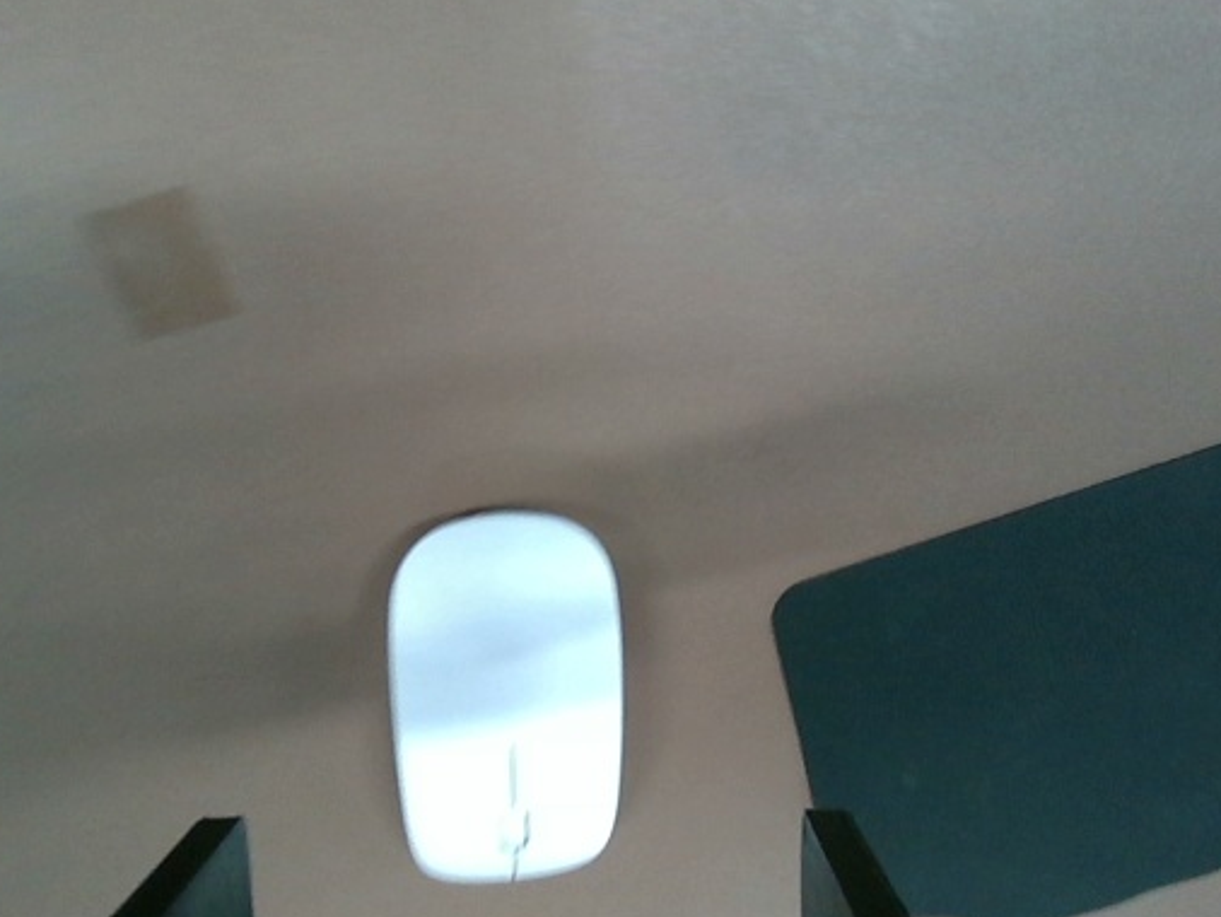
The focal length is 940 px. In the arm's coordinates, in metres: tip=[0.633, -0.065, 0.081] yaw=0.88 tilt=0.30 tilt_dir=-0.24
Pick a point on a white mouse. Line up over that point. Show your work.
White mouse: at (503, 599)
Going straight down, the gripper lands at: (504, 609)
Offset right in the picture: about -0.001 m
Offset up in the picture: about 0.002 m
Picture right, in the arm's axes = (cos(yaw), sin(yaw)) = (cos(0.88), sin(0.88)) = (0.637, 0.771)
Picture up, in the arm's axes = (-sin(yaw), cos(yaw)) = (-0.771, 0.637)
Move = offset right * picture right + offset up * picture up = -0.001 * (0.637, 0.771) + 0.002 * (-0.771, 0.637) = (-0.002, 0.001) m
New position = tip + move = (0.633, -0.065) + (-0.002, 0.001) = (0.631, -0.064) m
Length of the move = sqrt((-0.002)^2 + 0.001^2) = 0.002 m
Already lined up (within 0.02 m)? 0.002 < 0.02, so yes
